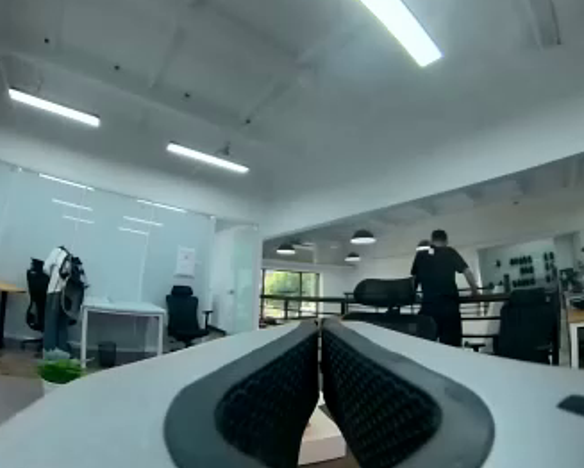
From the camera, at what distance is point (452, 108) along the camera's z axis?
2676 mm

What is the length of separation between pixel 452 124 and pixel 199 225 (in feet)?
13.747

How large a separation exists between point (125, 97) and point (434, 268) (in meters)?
4.457

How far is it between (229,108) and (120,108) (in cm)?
177.7

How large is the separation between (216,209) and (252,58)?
2827 millimetres

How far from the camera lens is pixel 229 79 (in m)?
3.285

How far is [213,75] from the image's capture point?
320.8cm

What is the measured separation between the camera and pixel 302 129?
14.564 ft

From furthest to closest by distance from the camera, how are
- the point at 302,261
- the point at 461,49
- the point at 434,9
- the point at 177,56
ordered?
the point at 302,261
the point at 177,56
the point at 461,49
the point at 434,9

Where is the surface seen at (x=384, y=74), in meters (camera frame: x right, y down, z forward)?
(1.225, -2.095, 3.029)

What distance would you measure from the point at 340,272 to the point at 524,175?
15.788 feet

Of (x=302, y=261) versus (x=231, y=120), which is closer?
(x=231, y=120)

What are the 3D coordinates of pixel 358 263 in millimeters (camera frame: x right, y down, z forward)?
(1633, 758, 6636)

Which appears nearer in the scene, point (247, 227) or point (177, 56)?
point (177, 56)

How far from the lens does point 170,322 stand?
12.592ft

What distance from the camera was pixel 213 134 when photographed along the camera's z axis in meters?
4.386

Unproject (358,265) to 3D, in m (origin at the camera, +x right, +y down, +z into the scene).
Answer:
(1.635, 0.803, 6.644)

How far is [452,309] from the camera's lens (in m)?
2.336

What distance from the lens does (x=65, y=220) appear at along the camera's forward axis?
11.065ft

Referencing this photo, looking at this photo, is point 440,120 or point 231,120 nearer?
point 440,120

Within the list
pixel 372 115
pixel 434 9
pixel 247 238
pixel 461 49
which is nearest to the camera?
pixel 434 9

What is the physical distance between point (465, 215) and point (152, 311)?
23.101ft

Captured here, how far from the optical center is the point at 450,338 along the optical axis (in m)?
2.269
